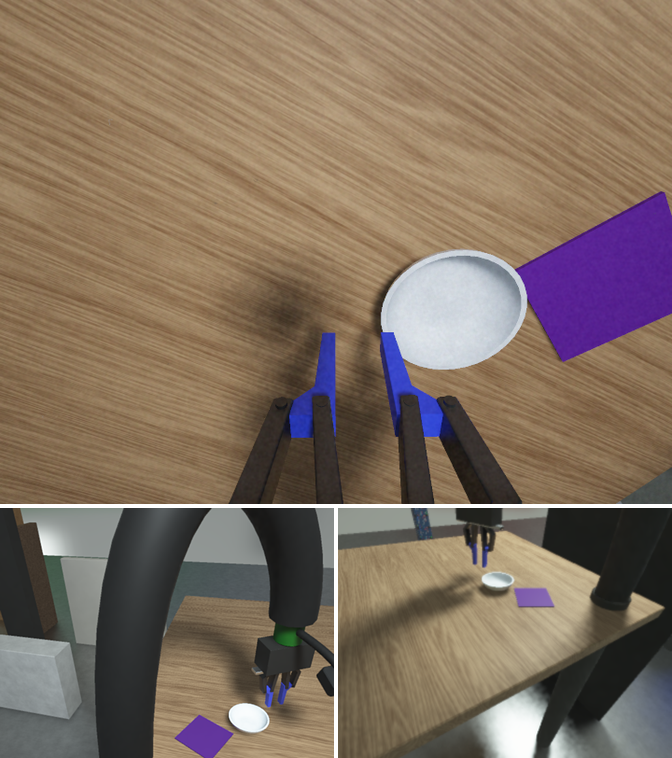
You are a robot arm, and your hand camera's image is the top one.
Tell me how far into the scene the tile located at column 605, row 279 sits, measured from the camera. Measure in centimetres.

20.2 centimetres

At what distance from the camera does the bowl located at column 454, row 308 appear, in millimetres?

210 millimetres

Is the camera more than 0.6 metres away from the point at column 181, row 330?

no

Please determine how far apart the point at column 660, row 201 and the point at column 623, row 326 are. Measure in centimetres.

8.4 centimetres

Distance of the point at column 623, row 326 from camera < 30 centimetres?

yes

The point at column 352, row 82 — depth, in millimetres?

160 millimetres

